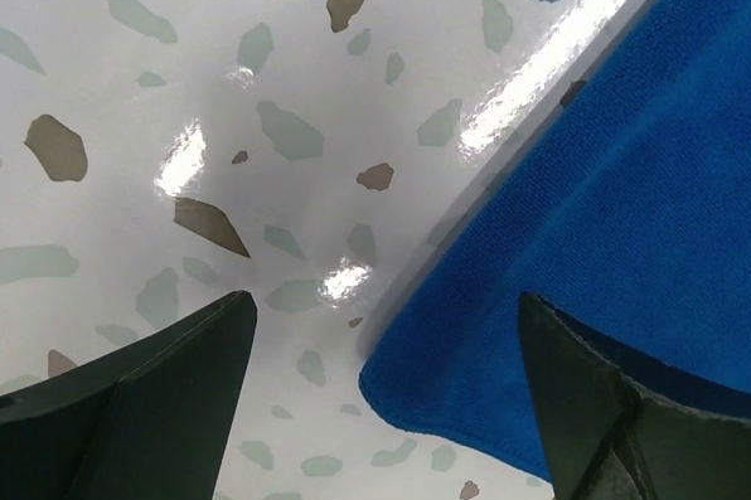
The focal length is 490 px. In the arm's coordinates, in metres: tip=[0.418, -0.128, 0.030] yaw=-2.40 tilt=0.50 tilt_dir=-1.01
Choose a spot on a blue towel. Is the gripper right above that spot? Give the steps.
Blue towel: pixel (650, 215)
Going straight down, the gripper lands at: (381, 275)
Offset right in the picture ≈ 0.091 m
Offset up in the picture ≈ 0.018 m
Picture right, in the arm's axes = (cos(yaw), sin(yaw)) = (cos(-2.40), sin(-2.40)) = (-0.737, -0.675)
Picture up, in the arm's axes = (-sin(yaw), cos(yaw)) = (0.675, -0.737)
Move = offset right · picture right + offset up · picture up = 0.091 · (-0.737, -0.675) + 0.018 · (0.675, -0.737) = (-0.055, -0.075) m
Goal = tip + move = (0.418, -0.128) + (-0.055, -0.075) = (0.363, -0.203) m
Length of the move = √((-0.055)² + (-0.075)²) = 0.093 m
Lined up (within 0.02 m)? 0.093 ≥ 0.02, so no
